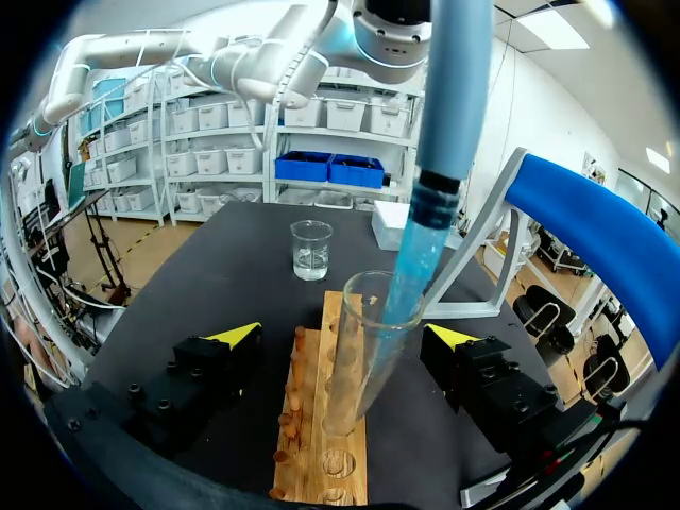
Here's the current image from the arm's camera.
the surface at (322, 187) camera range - 206.8 centimeters
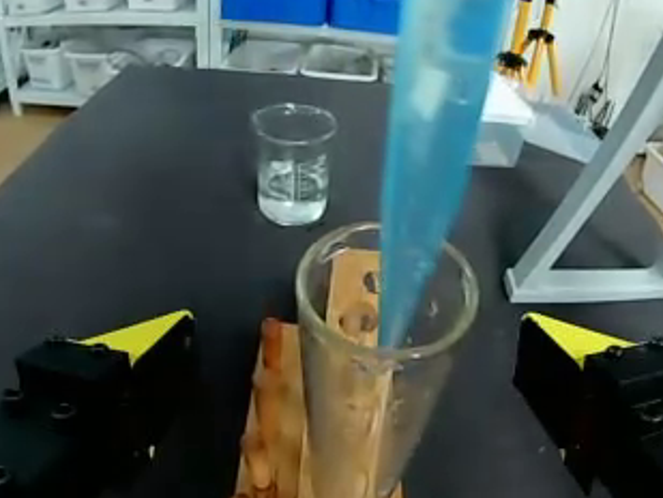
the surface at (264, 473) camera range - 18.3 centimeters
